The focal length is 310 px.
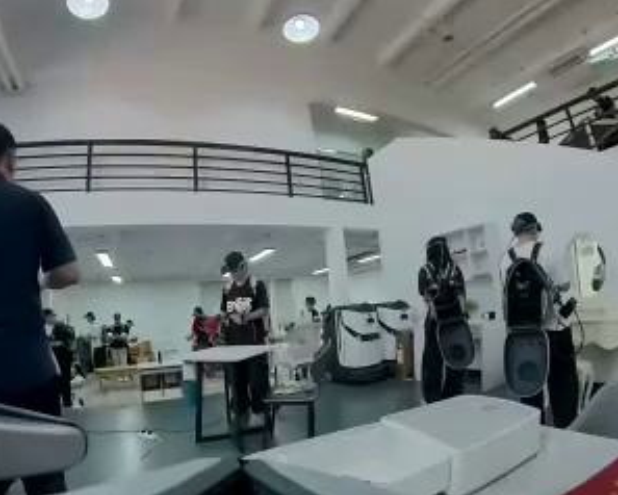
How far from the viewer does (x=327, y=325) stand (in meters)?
4.141

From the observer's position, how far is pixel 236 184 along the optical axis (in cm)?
457.2

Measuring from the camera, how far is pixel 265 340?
2771 millimetres

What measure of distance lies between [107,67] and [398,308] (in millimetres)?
5611

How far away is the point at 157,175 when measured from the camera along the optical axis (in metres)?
4.098

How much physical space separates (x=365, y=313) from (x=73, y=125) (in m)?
4.841

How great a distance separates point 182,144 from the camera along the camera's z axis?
4313 millimetres

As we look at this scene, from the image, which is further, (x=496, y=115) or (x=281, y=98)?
(x=496, y=115)

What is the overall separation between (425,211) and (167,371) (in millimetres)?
4040

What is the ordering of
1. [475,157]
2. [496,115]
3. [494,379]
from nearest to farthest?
1. [494,379]
2. [475,157]
3. [496,115]

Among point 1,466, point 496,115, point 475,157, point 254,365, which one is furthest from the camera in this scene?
point 496,115

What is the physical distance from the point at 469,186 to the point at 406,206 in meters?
0.977

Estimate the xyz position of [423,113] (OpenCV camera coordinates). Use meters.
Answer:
(2.350, -2.742, 6.346)

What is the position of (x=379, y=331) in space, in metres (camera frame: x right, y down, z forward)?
(0.950, 1.078, 4.044)

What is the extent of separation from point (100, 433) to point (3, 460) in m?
3.206

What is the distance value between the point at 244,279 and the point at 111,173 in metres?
2.698

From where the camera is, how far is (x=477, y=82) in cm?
638.6

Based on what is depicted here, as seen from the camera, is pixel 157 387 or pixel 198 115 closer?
pixel 157 387

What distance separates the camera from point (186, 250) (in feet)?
16.269

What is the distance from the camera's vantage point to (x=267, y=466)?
0.272ft

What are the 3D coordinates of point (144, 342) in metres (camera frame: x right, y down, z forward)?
(-3.020, 1.698, 5.073)

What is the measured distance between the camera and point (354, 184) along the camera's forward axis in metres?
5.417
